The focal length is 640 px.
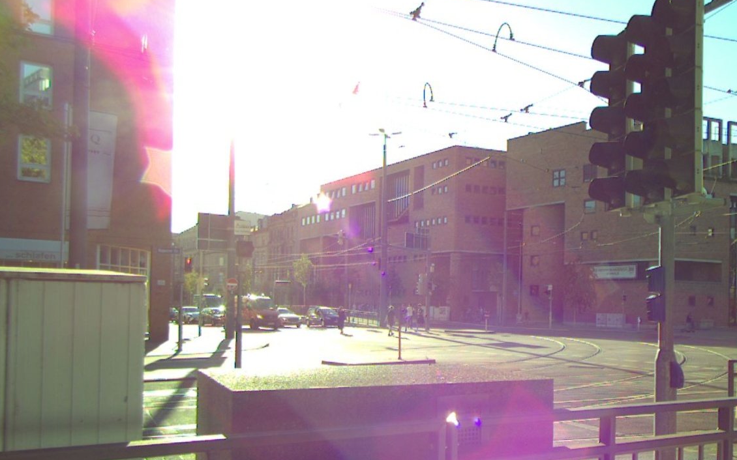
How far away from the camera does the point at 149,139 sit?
1097 inches

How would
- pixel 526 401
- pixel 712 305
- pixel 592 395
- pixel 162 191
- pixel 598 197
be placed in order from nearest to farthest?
pixel 598 197
pixel 526 401
pixel 592 395
pixel 162 191
pixel 712 305

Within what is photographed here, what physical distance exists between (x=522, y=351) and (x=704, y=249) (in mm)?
49945

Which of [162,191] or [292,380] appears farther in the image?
[162,191]

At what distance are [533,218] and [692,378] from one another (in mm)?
61321

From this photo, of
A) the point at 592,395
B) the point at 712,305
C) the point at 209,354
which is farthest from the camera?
the point at 712,305

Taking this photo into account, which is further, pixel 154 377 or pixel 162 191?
pixel 162 191

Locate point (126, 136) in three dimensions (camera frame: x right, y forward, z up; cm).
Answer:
(-996, 2749, 364)

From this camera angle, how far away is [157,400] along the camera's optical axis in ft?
31.8

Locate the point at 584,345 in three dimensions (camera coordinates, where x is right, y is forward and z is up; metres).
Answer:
(8.28, 24.00, -4.26)

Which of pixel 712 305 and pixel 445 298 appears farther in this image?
pixel 445 298

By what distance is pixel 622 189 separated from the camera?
4761mm

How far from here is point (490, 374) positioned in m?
13.7

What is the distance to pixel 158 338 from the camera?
25515 mm

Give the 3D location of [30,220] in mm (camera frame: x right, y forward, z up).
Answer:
(-13094, 25675, 283)

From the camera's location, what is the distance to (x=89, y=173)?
73.1 ft

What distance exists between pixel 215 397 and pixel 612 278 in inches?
2403

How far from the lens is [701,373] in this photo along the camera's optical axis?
14586 millimetres

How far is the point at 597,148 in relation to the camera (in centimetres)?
493

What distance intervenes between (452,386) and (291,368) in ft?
13.8

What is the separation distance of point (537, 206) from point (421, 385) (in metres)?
64.5

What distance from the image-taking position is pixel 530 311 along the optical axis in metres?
72.5

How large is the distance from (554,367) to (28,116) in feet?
41.9
